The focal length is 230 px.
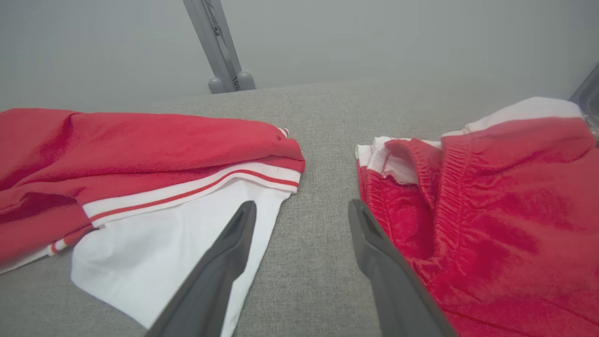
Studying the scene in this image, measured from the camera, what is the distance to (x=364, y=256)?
0.266 ft

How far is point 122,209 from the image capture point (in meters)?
0.159

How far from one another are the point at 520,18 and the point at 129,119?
0.750 meters

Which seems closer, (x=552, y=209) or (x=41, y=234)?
(x=552, y=209)

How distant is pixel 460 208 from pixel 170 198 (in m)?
0.193

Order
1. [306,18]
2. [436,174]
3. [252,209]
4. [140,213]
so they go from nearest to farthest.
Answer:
[252,209], [436,174], [140,213], [306,18]

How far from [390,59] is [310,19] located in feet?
0.696

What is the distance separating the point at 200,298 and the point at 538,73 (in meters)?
0.889

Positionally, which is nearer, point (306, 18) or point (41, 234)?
point (41, 234)

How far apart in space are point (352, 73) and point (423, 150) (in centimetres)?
50.9

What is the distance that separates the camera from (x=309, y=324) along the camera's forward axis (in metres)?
0.127

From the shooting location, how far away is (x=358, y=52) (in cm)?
54.0

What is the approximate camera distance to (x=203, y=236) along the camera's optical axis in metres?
0.156

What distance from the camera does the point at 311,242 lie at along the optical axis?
0.154 m

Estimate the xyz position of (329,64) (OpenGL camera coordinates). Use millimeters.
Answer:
(75, 300, -563)

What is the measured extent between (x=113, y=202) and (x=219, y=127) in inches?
3.67

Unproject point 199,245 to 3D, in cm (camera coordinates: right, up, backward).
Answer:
(-6.6, -3.9, -15.4)

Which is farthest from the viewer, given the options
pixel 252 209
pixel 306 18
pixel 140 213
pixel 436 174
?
pixel 306 18

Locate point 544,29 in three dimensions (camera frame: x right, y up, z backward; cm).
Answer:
(55.7, 35.7, -48.2)

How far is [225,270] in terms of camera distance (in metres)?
0.074

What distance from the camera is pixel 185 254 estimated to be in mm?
152

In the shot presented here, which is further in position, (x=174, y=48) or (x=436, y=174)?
(x=174, y=48)

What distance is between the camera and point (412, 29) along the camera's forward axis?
498 mm
